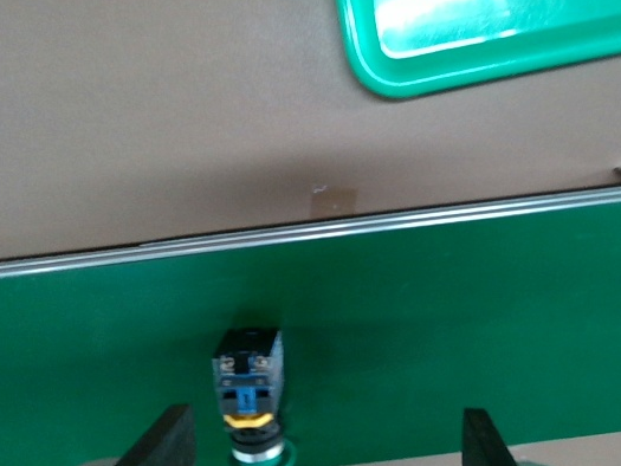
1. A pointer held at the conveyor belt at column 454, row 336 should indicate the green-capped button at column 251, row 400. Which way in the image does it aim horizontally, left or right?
left
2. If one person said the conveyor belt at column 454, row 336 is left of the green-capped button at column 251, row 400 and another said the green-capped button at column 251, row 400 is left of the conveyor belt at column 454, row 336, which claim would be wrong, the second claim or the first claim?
the first claim
